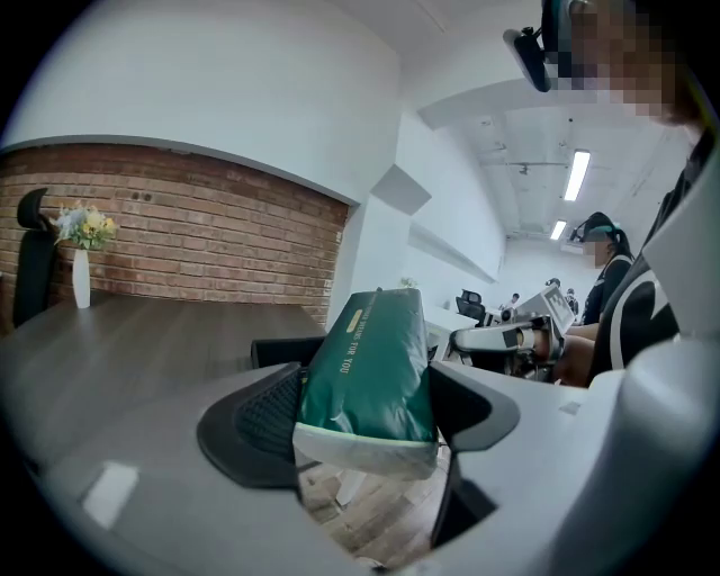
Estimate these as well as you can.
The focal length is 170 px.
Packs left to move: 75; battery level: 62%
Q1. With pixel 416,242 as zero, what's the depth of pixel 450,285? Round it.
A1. 69 centimeters

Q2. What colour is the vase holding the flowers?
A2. The vase is white.

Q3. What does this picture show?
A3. A gripper with dark jaws is holding a shiny green packet in a bright office-like room with a brick wall panel and people off to the right.

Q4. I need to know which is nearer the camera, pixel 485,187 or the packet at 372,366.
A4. The packet at 372,366

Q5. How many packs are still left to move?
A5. There are 75 packs left to move.

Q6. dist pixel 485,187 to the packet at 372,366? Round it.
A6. 344 centimeters

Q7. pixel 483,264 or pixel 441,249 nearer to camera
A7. Pixel 441,249

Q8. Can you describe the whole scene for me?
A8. In the foreground, dark gripper jaws hold a green plastic-wrapped packet. To the left is a dark table with a white vase of flowers, in front of a brick wall. To the right, several people are in a long white room with bright ceiling lights.

